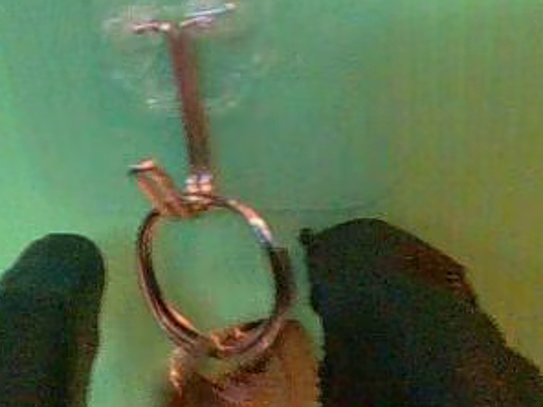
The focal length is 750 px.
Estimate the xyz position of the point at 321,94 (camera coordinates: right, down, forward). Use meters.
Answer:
(0.006, -0.013, 0.092)

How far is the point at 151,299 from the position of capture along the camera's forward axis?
10.6 centimetres

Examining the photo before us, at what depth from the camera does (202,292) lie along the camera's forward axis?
0.349 ft

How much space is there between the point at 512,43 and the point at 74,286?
2.32 inches

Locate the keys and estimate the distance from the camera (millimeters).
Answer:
(230, 398), 111 millimeters

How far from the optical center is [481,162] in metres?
0.093

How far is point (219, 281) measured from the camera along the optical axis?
0.345ft

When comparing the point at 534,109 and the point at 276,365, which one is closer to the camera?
the point at 534,109

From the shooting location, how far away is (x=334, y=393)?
3.81 inches

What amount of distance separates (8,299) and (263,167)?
0.036 metres

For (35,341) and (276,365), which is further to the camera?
(276,365)

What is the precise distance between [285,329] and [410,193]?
2.9 centimetres

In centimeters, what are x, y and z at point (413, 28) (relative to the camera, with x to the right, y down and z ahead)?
(1.6, -2.0, 8.8)

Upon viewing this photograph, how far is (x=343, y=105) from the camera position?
0.092 meters

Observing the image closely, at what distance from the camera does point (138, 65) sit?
9.4 centimetres

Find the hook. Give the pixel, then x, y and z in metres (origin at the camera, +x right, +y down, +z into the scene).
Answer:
(186, 114), at (-0.011, -0.011, 0.094)

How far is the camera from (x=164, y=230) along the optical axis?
0.103 metres

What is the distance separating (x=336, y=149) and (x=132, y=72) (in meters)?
0.028
